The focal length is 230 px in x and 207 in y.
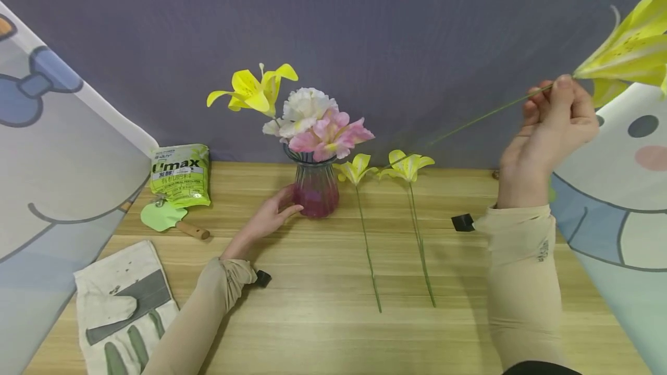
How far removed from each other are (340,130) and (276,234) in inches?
11.51

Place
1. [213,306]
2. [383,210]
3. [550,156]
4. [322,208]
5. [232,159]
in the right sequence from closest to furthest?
1. [550,156]
2. [213,306]
3. [322,208]
4. [383,210]
5. [232,159]

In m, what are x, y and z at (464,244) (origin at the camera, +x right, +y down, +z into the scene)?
(0.282, 0.139, 0.514)

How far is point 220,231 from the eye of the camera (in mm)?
520

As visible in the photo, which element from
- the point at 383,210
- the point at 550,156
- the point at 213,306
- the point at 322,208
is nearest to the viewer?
the point at 550,156

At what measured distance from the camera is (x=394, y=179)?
62.9 centimetres

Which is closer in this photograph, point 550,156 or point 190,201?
point 550,156

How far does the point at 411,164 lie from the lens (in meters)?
0.57

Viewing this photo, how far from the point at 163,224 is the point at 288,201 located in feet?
0.89

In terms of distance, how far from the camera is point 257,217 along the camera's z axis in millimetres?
449

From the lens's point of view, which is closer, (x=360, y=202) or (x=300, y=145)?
(x=300, y=145)

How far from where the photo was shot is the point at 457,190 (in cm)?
58.7

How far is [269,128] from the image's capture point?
1.310 ft

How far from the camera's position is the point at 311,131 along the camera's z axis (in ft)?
1.16

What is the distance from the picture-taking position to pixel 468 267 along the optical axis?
48.3cm

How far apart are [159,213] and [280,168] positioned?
29.9 centimetres

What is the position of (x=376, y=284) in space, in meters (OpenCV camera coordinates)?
(0.081, 0.211, 0.462)

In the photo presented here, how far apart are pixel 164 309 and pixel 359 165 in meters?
0.48

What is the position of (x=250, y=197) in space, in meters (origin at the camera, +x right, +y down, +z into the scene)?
(-0.207, 0.028, 0.572)

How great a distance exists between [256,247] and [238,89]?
1.110 ft

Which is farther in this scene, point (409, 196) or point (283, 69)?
point (409, 196)

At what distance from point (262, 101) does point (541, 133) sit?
0.34 metres

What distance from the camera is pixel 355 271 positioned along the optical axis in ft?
1.55
